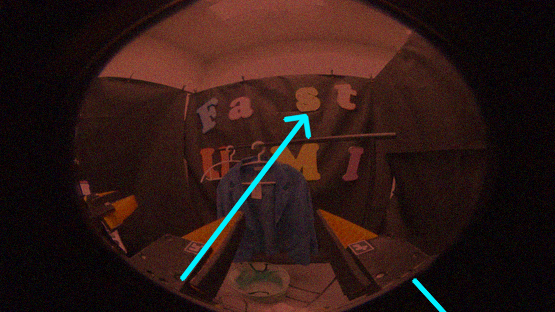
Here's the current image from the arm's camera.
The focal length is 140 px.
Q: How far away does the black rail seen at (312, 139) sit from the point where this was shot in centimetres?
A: Roughly 41.7 cm.
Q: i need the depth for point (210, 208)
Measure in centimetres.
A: 105.9 cm.
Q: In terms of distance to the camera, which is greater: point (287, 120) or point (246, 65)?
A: That's point (246, 65).
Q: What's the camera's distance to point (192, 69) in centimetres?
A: Looks like 127.0 cm.
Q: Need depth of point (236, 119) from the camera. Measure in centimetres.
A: It's roughly 107.1 cm from the lens.
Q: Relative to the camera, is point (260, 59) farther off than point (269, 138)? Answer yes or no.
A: Yes
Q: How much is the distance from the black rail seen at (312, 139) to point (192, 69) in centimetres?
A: Best guess: 208.7 cm.
